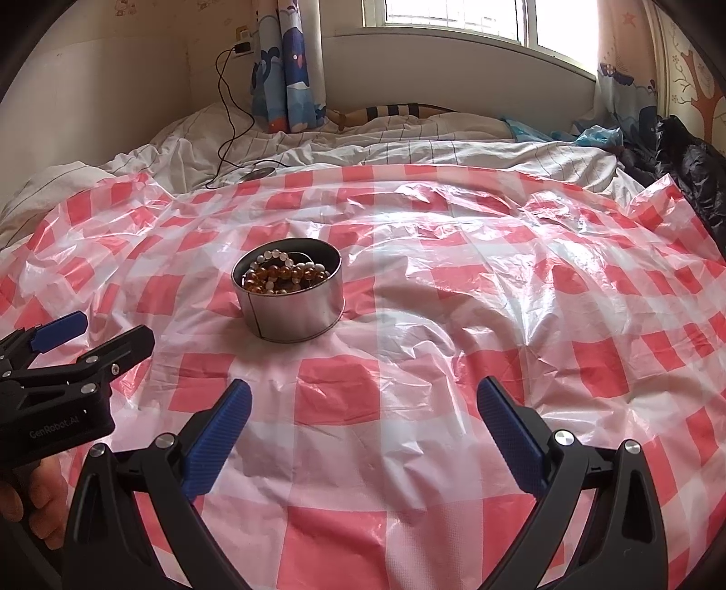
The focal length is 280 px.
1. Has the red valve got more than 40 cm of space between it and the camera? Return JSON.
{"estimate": null}
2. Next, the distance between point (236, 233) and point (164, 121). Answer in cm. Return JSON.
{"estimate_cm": 92.5}
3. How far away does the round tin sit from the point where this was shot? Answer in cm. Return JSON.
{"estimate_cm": 21.1}
